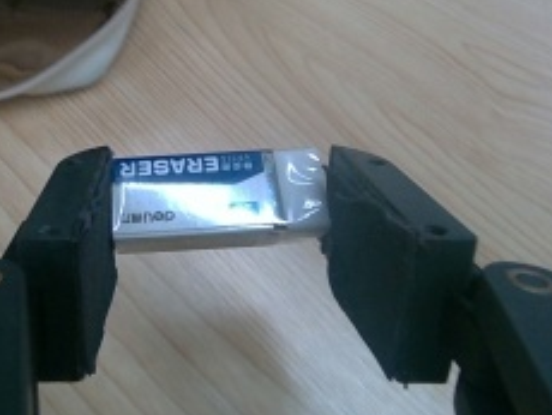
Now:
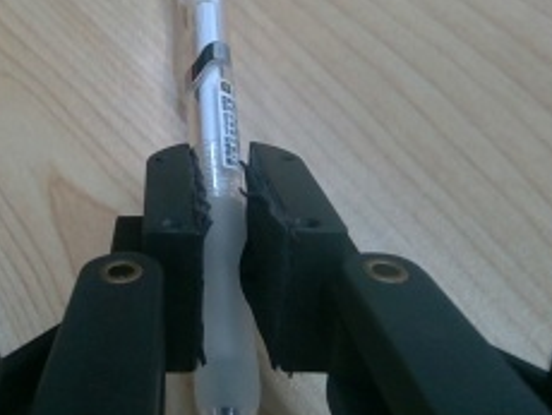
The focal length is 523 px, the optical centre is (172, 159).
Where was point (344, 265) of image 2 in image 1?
on the gripper
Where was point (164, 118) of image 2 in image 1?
out of view
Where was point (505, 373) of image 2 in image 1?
on the gripper
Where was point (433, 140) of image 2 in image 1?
out of view
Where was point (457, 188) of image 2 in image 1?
out of view
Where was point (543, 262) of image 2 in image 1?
out of view
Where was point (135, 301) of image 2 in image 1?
on the gripper
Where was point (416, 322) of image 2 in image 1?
on the gripper
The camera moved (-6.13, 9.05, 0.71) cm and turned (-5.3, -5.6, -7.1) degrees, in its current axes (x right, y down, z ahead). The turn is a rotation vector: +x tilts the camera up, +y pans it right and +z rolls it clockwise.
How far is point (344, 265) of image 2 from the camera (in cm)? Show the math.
Match in image 1: it moves with the camera, so can't triangulate
Estimated depth: about 7.1 cm
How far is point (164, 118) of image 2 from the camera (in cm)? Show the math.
Match in image 1: out of view, so can't triangulate
Estimated depth: about 13.6 cm
